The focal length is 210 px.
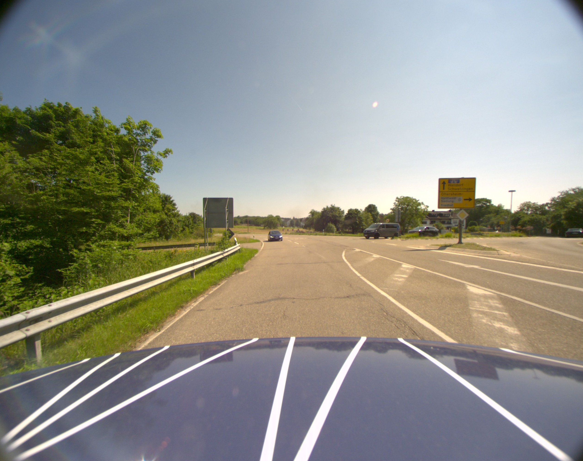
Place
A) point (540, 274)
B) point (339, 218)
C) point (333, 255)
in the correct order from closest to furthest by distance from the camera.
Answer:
point (540, 274) < point (333, 255) < point (339, 218)

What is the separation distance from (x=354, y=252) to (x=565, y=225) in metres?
84.6

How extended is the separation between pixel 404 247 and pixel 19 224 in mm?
19221

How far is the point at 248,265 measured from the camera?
33.6ft

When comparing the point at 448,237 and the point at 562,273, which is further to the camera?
the point at 448,237

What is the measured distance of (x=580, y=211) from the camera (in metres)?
44.0

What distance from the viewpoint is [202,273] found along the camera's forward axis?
25.1ft

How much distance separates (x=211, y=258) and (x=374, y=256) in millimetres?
8060

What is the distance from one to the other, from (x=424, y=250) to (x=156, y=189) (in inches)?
654

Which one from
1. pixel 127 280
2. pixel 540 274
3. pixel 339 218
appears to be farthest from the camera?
pixel 339 218

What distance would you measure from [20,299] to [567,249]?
89.5 ft

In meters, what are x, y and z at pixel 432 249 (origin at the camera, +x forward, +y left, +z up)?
(13.28, -9.01, -1.21)

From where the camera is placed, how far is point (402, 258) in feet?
33.8

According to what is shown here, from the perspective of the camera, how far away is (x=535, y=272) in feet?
21.0

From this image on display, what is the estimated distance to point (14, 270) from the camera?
22.4 feet

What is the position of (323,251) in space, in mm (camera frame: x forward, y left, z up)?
(14092, -2152, -1449)

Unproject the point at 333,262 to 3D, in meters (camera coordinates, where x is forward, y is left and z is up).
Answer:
(9.75, -1.97, -1.50)

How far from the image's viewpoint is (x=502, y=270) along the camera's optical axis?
688cm

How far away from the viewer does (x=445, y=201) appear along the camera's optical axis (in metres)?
13.6

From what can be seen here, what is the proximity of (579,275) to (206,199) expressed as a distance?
16.4 m

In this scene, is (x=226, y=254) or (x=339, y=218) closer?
(x=226, y=254)

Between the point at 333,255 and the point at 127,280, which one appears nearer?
the point at 127,280

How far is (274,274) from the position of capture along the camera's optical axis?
26.3 feet
